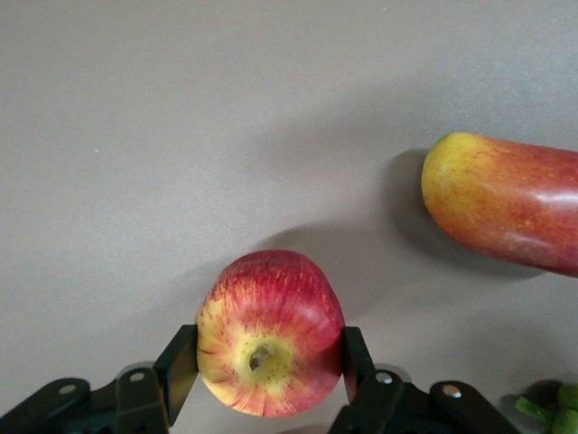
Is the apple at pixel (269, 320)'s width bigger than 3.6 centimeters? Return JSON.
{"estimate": true}
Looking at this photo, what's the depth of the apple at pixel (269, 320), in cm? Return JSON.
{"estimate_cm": 14.2}
